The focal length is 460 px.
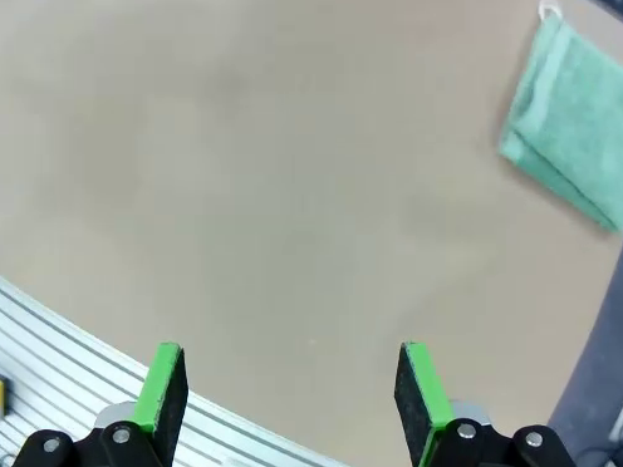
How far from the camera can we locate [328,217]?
436 millimetres

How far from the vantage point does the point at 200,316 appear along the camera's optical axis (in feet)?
1.440

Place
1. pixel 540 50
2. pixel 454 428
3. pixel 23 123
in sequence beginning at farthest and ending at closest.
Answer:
pixel 23 123 > pixel 540 50 > pixel 454 428

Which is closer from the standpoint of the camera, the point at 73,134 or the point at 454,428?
the point at 454,428

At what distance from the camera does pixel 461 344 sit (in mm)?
426

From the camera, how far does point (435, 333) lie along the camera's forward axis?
16.85 inches

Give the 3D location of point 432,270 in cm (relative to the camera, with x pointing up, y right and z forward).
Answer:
(-3.5, 11.7, 43.1)

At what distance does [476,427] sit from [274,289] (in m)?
0.346

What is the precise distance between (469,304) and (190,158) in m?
0.313

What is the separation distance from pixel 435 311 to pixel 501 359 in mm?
89

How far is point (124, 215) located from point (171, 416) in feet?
1.222

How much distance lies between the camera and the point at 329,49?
1.449ft

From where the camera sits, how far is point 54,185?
0.451 m

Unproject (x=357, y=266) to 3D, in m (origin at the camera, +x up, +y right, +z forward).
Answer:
(-0.032, 0.044, 0.434)

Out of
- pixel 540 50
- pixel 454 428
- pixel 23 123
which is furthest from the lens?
pixel 23 123

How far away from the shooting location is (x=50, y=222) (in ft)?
1.478

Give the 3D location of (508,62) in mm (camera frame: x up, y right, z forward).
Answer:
(182, 212, 434)

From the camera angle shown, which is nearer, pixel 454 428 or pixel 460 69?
pixel 454 428

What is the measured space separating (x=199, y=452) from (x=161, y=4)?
57.4 cm

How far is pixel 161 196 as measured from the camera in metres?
0.445

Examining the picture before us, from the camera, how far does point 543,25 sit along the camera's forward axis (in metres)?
0.421

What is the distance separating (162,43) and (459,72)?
316 millimetres

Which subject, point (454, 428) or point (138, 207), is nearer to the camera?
point (454, 428)
